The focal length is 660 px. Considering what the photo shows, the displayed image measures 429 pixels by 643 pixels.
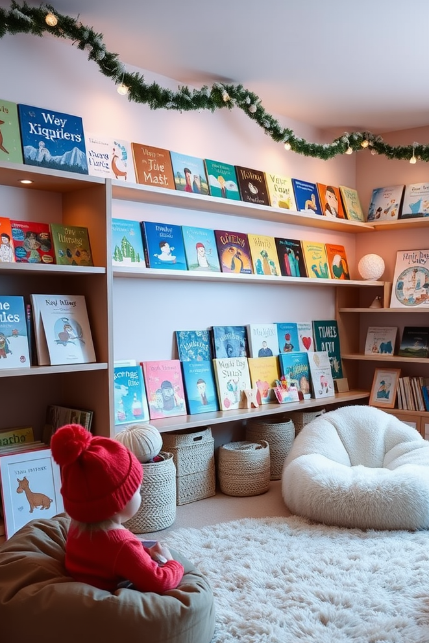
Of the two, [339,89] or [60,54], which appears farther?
[339,89]

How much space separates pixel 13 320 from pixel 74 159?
82cm

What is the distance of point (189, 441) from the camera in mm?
3587

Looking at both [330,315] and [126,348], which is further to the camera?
[330,315]

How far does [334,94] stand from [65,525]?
9.84 ft

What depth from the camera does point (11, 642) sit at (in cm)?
178

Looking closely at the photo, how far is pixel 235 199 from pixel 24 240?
147 cm

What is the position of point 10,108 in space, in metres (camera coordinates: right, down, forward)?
(-0.88, -0.92, 2.97)

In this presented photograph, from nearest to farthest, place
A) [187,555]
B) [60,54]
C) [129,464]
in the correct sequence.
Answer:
1. [129,464]
2. [187,555]
3. [60,54]

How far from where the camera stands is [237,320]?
4.25m

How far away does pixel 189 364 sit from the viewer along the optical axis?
3846 mm

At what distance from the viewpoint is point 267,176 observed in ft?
14.2

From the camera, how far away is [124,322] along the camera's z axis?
3.63 m

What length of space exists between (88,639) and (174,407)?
2023 millimetres

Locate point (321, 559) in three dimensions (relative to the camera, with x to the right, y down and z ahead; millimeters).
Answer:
(443, 986, 2661)

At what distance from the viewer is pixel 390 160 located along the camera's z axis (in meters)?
4.98

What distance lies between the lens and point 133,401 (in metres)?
3.52

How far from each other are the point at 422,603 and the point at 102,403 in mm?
1633

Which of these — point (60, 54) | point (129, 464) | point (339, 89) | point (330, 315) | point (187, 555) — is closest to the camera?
point (129, 464)

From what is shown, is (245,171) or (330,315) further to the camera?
(330,315)

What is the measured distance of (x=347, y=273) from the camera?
16.3ft

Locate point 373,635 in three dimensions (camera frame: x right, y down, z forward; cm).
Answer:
(50, 99, 201)

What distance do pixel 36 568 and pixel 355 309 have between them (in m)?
3.54
